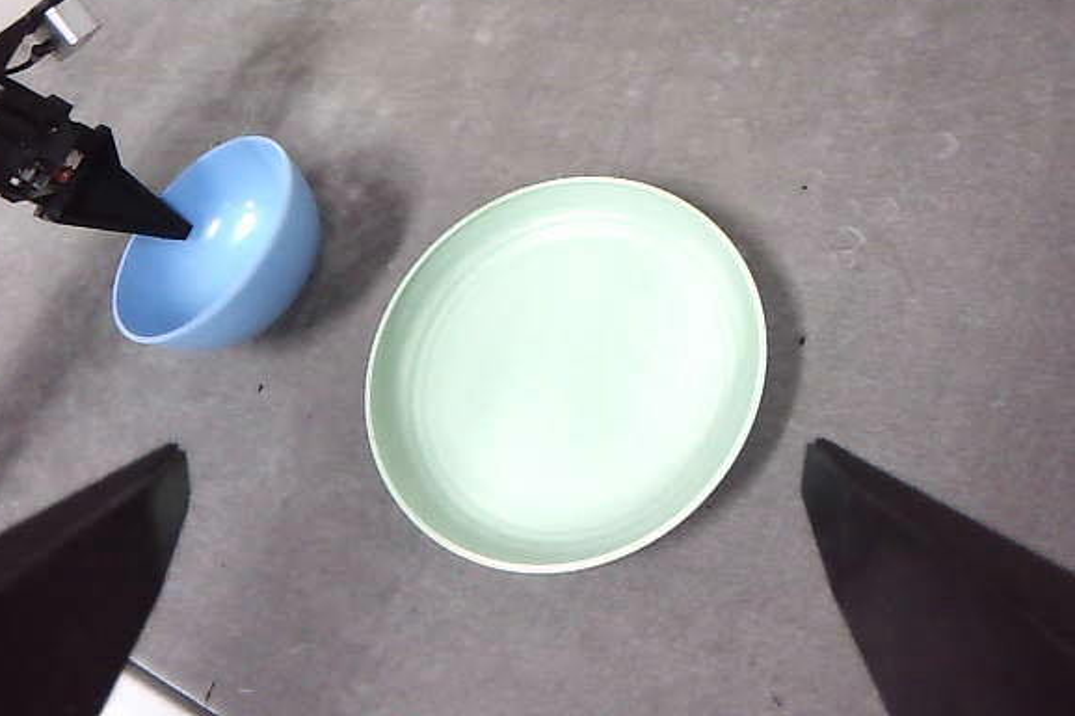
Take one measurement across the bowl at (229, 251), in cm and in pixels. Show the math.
Actual span ≈ 12.2 cm
Edge pixels: (161, 345), (290, 156)
Apparent span = √((290 - 161)² + (345 - 156)²) = 229 px
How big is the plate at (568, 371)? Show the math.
Actual span ≈ 19.2 cm
Edge pixels: (367, 375), (765, 375)
Apparent span = 765 - 367 = 398 px
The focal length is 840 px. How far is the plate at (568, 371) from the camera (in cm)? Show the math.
Distance from the camera = focal length · actual span / apparent span = 840 · 19.2 / 398 = 40.5 cm
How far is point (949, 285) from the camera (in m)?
0.364
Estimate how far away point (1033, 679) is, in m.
0.077
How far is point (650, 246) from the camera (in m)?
0.420
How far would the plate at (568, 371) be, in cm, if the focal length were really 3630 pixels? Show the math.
Distance from the camera = focal length · actual span / apparent span = 3630 · 19.2 / 398 = 175.1 cm
